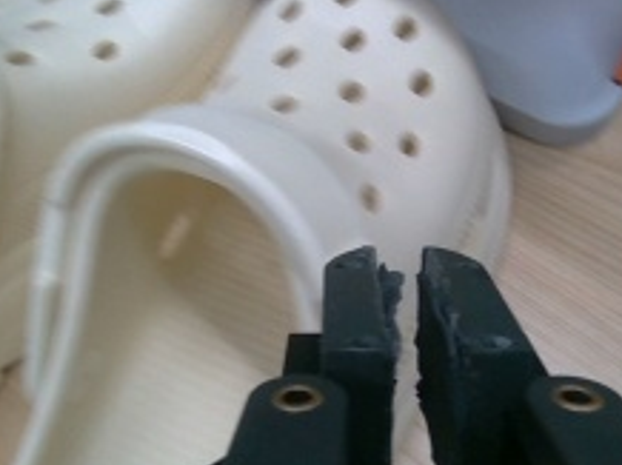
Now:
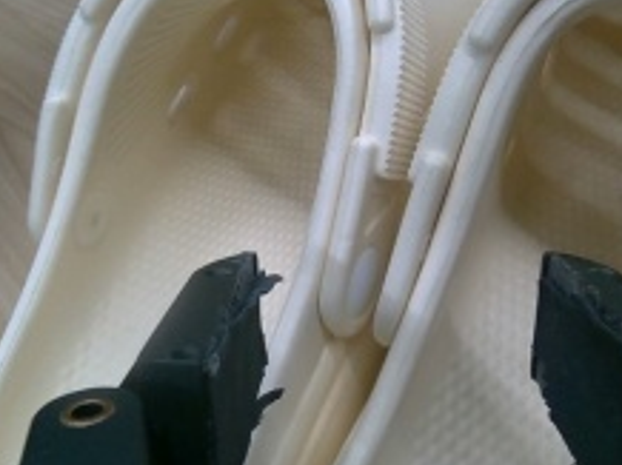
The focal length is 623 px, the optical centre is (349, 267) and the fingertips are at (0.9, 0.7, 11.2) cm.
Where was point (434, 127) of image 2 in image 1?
[44, 257]
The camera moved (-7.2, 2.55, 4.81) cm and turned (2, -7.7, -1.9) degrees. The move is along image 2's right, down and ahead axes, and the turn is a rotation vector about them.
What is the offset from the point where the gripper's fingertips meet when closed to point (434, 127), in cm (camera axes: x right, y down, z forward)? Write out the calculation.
Same point in image 1: (44, 257)
Lens distortion: small
With the camera's turn undone = (44, 257) rotated by (-2, 7.7, 1.9) degrees = (142, 271)
Parallax in x = 142 - 434 = -292 px
Pixels from centre = 142 - 349 = -207 px
Depth = (focal length * move right - pixels from centre * move ahead) / parallax = (623 * (-7.2) - (-207) * 4.81) / (-292) = (-4485.6 - (-995.67)) / (-292) = -3489.93 / (-292) = 12.0 cm
Right of the camera = (x - centre x) * depth / focal length = (434 - 349) * 12.0 / 623 = 1.6 cm
Down from the camera = (y - centre y) * depth / focal length = (127 - 267) * 12.0 / 623 = -2.7 cm
From the fingertips = (right, down, depth) - fingertips = (1.6, -2.7, 12.0) - (0.9, 0.7, 11.2) = (0.7, -3.4, 0.8) cm
Is that point where the fingertips would close? no
